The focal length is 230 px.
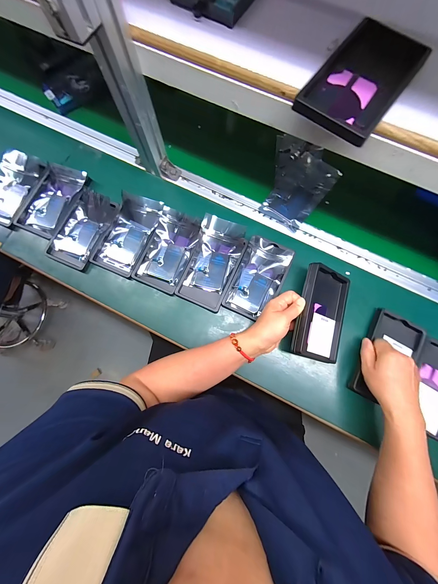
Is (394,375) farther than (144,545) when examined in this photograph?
Yes

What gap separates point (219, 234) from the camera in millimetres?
461

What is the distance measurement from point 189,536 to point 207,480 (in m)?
0.03

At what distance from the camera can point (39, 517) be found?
14.5 cm

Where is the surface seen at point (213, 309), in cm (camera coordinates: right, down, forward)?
(-1.0, 3.4, 43.8)

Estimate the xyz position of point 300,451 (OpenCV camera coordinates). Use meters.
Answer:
(0.103, 0.201, 0.289)

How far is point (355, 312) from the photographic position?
45.7 centimetres

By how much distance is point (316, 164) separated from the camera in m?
0.50

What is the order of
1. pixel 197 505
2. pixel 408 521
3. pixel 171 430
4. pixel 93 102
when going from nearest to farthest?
pixel 197 505 → pixel 171 430 → pixel 408 521 → pixel 93 102

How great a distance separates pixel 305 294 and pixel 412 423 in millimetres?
233

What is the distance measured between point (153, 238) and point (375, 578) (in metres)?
0.51

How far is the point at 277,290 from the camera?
448mm

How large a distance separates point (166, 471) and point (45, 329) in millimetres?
1250

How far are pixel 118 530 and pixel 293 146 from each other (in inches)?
25.41

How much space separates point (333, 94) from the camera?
0.903 ft

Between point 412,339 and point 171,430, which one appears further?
point 412,339

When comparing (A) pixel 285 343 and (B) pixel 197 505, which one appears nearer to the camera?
(B) pixel 197 505

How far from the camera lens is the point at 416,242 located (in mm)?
495

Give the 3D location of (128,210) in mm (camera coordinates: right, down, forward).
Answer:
(-189, -171, 479)

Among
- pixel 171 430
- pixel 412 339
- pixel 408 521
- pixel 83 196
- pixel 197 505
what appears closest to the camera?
pixel 197 505

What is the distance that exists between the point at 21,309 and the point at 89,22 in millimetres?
1185

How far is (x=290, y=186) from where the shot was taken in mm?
487

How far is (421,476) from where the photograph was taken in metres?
0.31
